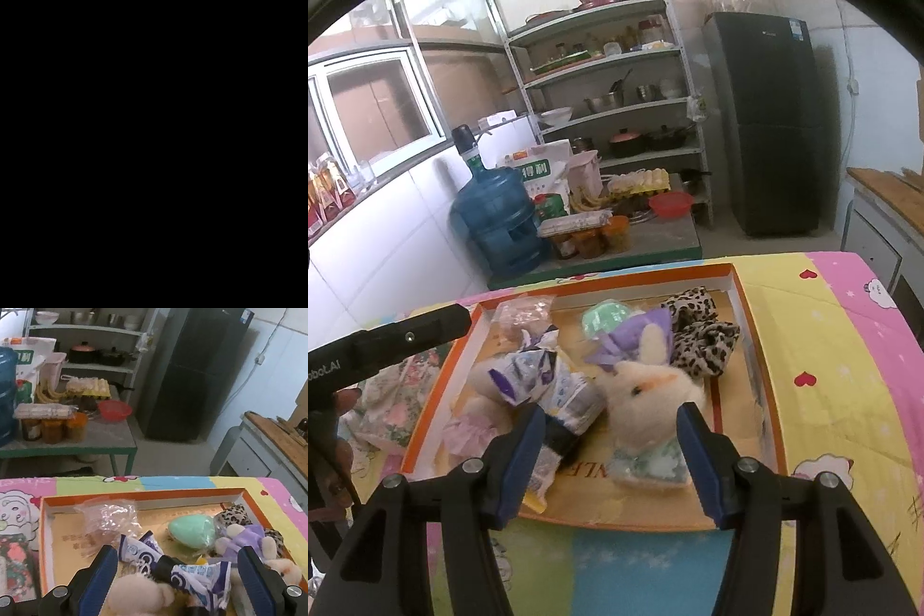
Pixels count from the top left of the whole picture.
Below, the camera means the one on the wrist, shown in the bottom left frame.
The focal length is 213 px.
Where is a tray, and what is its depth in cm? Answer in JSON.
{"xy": [46, 532], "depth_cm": 19.2}
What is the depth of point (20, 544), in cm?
13.8
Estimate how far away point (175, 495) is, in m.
0.286
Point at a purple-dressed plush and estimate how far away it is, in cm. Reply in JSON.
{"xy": [238, 536], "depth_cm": 22.0}
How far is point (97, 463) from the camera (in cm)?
145.6
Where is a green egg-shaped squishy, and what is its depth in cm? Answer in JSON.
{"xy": [192, 531], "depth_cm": 23.3}
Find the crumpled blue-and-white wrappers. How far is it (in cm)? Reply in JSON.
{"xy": [201, 587], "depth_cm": 16.0}
